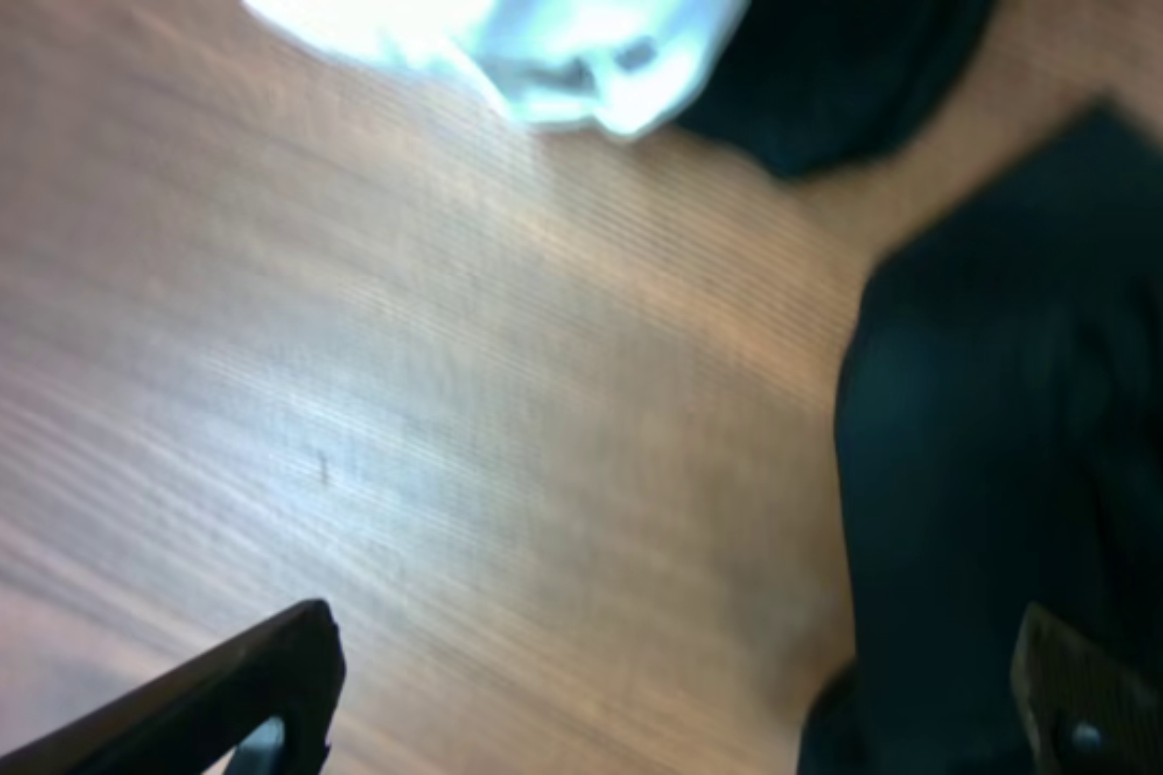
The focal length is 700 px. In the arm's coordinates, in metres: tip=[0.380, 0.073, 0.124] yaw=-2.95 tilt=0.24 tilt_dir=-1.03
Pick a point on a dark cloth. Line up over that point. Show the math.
Dark cloth: at (838, 67)
Going straight down, the gripper lands at: (717, 398)
Error right in the picture ≈ 0.029 m
Error up in the picture ≈ 0.092 m
Picture right, in the arm's axes = (cos(yaw), sin(yaw)) = (cos(-2.95), sin(-2.95)) = (-0.982, -0.190)
Picture up, in the arm's axes = (-sin(yaw), cos(yaw)) = (0.190, -0.982)
Move = error right · picture right + error up · picture up = 0.029 · (-0.982, -0.190) + 0.092 · (0.190, -0.982) = (-0.011, -0.096) m
Goal = tip + move = (0.380, 0.073) + (-0.011, -0.096) = (0.369, -0.023) m
Length of the move = √((-0.011)² + (-0.096)²) = 0.097 m
Lined up to begin with (within 0.02 m)? 0.097 ≥ 0.02, so no
